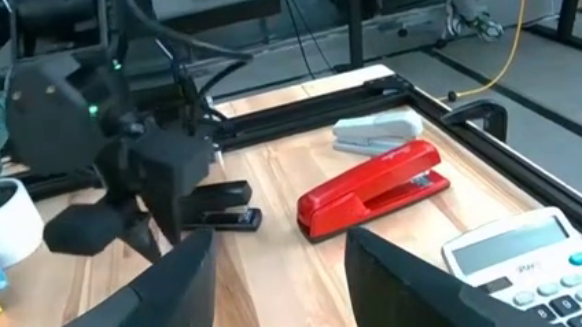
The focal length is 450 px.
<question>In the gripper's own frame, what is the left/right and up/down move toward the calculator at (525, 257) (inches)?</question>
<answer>In the tool frame, pointing the fingers straight at the calculator at (525, 257) calls for a shift of 8.7 inches right and 5.6 inches down.</answer>
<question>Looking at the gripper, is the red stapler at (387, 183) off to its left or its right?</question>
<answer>I'm going with right.</answer>
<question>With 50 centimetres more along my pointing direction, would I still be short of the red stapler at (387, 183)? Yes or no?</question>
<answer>No</answer>
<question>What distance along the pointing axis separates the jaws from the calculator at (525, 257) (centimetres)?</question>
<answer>That'd be 22.2 centimetres.</answer>
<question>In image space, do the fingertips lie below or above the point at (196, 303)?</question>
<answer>In the photo, the fingertips are above the point at (196, 303).</answer>
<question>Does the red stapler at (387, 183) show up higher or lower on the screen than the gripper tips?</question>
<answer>In the picture, the red stapler at (387, 183) appears higher than the gripper tips.</answer>
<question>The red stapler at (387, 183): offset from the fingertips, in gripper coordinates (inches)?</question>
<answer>It's 5.6 inches right, 4.9 inches down and 13.5 inches forward in the gripper's frame.</answer>
